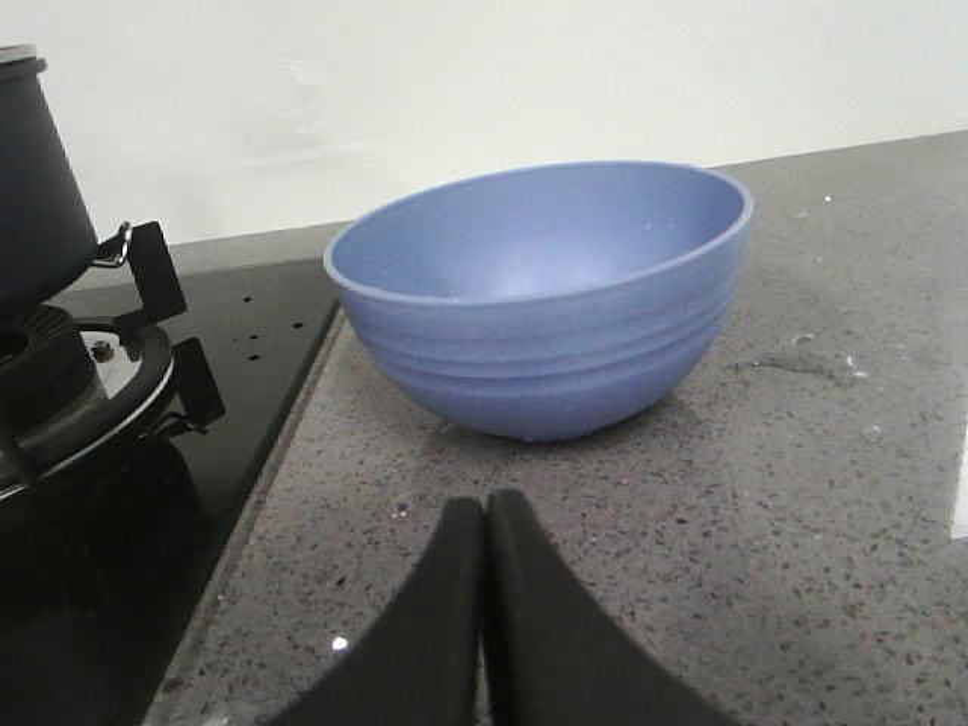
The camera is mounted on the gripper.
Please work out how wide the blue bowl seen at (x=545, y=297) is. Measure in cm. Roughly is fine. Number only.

12

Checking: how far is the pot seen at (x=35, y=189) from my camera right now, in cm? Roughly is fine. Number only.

28

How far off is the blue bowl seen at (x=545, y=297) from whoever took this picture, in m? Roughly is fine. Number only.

0.20

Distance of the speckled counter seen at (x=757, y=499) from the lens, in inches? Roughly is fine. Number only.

9

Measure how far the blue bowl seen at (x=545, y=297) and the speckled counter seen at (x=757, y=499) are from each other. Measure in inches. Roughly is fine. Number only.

4

